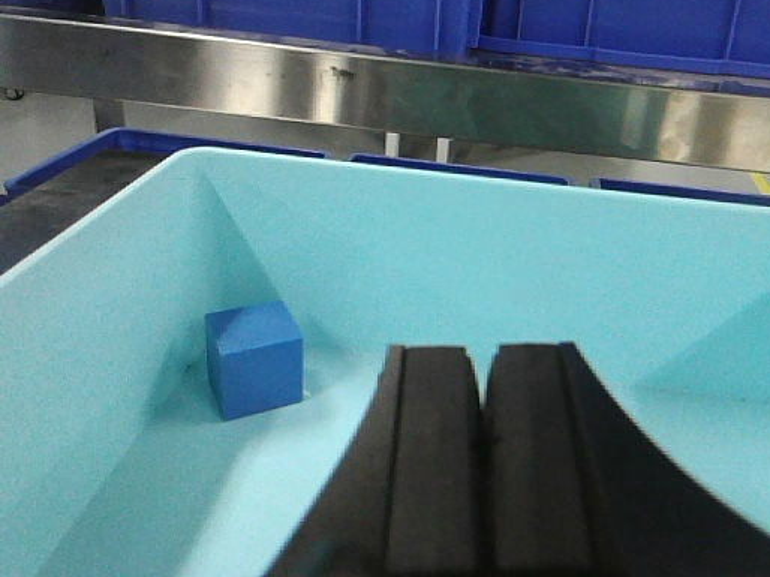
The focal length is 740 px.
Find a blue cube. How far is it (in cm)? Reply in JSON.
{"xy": [256, 360], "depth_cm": 31.5}
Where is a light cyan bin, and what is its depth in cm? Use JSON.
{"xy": [719, 292], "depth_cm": 35.4}
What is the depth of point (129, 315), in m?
0.29
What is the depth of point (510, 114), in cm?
55.9
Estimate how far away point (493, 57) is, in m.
0.62
